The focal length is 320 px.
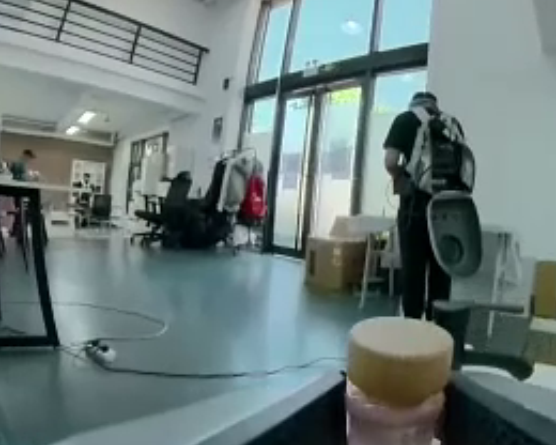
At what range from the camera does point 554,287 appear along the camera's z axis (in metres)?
1.806

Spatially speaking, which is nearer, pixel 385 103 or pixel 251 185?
pixel 385 103

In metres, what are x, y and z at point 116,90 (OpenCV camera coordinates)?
(-2.664, -2.015, 5.098)

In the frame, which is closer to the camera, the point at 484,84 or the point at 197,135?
the point at 484,84

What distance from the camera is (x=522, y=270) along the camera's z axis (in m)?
1.951

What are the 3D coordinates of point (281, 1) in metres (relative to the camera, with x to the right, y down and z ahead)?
(-0.173, -3.753, 5.033)

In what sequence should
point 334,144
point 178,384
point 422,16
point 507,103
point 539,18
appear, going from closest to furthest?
point 178,384
point 539,18
point 507,103
point 422,16
point 334,144

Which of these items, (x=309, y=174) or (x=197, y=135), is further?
(x=197, y=135)

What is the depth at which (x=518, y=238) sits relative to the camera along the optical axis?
1.964 m

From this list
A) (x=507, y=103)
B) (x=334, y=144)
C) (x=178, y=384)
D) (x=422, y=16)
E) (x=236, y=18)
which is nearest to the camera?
(x=178, y=384)

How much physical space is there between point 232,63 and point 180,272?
3.744 metres

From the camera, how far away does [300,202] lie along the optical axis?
438.0 cm

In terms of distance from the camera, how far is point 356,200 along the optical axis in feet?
11.932

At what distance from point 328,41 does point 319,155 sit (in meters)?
1.623

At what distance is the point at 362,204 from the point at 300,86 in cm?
203.5

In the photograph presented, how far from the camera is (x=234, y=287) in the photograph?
296.7cm

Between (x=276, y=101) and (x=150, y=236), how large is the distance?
9.412 ft

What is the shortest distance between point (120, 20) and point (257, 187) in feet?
12.260

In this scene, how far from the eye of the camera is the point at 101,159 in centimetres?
782.7

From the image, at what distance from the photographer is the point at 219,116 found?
219.61 inches

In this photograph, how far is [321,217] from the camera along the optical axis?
411.7 centimetres

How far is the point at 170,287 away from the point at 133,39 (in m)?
4.567

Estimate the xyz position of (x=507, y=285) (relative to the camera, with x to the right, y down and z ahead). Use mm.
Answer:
(1695, 510, 1989)
